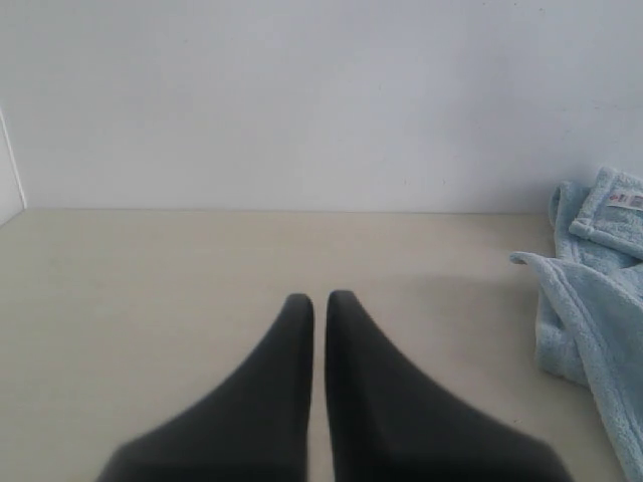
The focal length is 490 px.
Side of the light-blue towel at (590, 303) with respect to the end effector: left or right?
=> right
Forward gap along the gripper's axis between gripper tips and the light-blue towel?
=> 0.244 meters
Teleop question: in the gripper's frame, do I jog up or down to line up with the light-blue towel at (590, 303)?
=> down
